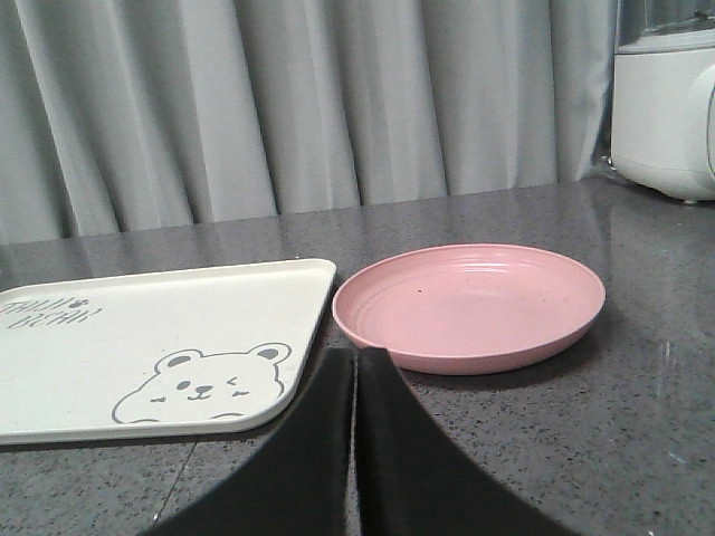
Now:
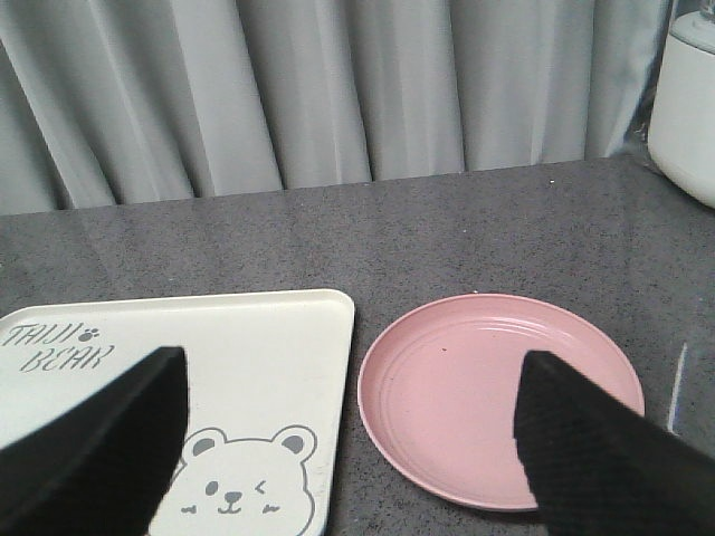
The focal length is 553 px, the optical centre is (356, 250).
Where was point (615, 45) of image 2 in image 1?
[573, 79]
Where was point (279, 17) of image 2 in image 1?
[279, 57]
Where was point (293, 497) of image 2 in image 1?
[263, 385]
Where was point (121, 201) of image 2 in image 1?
[125, 229]
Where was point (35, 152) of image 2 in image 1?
[50, 183]
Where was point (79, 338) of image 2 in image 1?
[69, 306]
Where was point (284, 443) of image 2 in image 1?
[259, 354]
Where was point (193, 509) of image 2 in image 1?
[163, 399]
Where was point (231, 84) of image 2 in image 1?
[234, 113]
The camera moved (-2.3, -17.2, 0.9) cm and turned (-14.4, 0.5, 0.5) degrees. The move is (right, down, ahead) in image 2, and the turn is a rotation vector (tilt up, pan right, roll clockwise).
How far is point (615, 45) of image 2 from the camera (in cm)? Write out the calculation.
In image 1: (573, 79)
Lens distortion: small
Without the rotation = (573, 79) rotated by (14.4, -0.5, -0.5) degrees = (591, -91)
Parallax in y = -91 - 45 = -136 px
Pixels from centre = -91 - 250 = -341 px
Depth = (focal length · move down - pixels from centre · move ahead) / parallax = (553 · (-17.2) - (-341) · 0.9) / (-136) = (-9511.6 - (-306.9)) / (-136) = -9204.7 / (-136) = 67.7 cm
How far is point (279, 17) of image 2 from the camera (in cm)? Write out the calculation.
In image 1: (279, 57)
Lens distortion: small
Without the rotation = (279, 57) rotated by (14.4, -0.5, -0.5) degrees = (261, -118)
Parallax in y = -118 - 17 = -135 px
Pixels from centre = -118 - 250 = -368 px
Depth = (focal length · move down - pixels from centre · move ahead) / parallax = (553 · (-17.2) - (-368) · 0.9) / (-135) = (-9511.6 - (-331.2)) / (-135) = -9180.4 / (-135) = 68.0 cm
